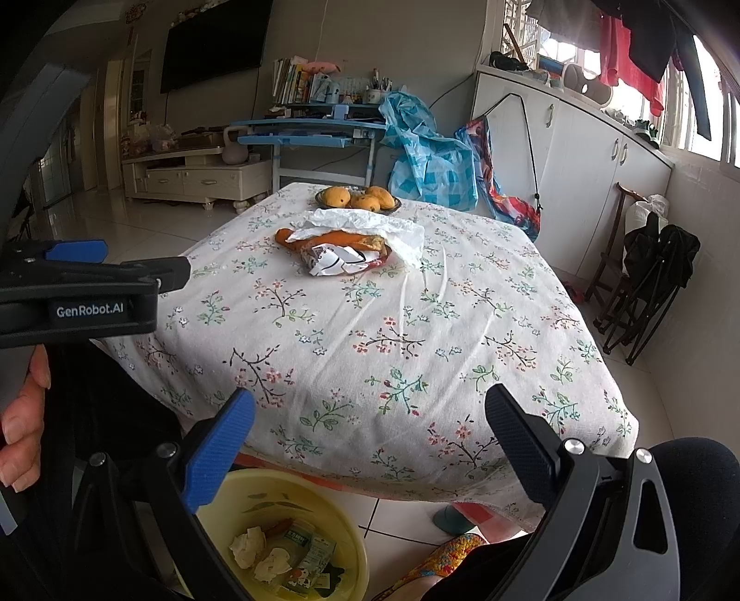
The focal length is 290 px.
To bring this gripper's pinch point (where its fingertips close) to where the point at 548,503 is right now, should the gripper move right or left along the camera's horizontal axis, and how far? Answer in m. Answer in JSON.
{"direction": "right", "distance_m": 0.048}

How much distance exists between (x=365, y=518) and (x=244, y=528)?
0.758ft

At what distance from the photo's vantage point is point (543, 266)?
398mm

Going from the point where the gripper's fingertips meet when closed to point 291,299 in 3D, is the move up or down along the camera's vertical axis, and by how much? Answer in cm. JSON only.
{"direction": "up", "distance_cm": 4.7}

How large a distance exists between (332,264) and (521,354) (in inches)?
7.79

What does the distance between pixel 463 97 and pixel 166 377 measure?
65.82 inches

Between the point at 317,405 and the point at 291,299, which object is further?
the point at 291,299

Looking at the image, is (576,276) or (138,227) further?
(138,227)

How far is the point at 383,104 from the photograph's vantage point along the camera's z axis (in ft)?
3.640

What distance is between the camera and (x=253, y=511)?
12.94 inches

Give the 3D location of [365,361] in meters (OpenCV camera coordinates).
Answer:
(-0.003, 0.037, 0.206)

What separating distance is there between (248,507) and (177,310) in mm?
305

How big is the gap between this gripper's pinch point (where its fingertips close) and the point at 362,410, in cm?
6.1

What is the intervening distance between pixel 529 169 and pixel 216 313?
1.406 m

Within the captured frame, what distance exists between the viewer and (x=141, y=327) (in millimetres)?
83

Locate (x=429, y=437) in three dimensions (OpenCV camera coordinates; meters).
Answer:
(0.041, 0.086, 0.178)

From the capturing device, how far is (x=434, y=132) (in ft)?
3.820

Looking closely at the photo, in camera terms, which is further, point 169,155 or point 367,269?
point 169,155

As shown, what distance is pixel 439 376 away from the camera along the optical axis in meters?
0.202

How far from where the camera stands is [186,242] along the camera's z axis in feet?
4.090

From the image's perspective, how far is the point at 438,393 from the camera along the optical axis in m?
0.187

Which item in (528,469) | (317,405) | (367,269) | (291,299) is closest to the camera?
(528,469)

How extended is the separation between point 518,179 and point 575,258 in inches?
21.19

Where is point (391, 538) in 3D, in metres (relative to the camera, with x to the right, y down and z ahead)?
(0.042, 0.433, 0.411)

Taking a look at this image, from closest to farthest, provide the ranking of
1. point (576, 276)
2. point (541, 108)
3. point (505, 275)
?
point (505, 275), point (541, 108), point (576, 276)

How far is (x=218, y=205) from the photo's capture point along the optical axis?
1.670 m

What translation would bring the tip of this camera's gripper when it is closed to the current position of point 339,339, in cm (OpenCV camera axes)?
(-2.5, -1.4, 9.2)
